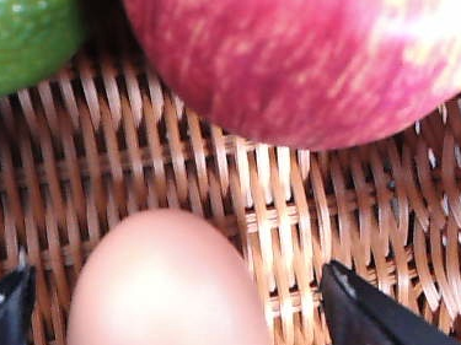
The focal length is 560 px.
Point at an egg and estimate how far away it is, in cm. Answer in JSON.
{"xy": [165, 332], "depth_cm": 10.3}
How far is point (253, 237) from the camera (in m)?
0.143
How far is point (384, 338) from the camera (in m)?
0.094
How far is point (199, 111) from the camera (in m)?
0.098
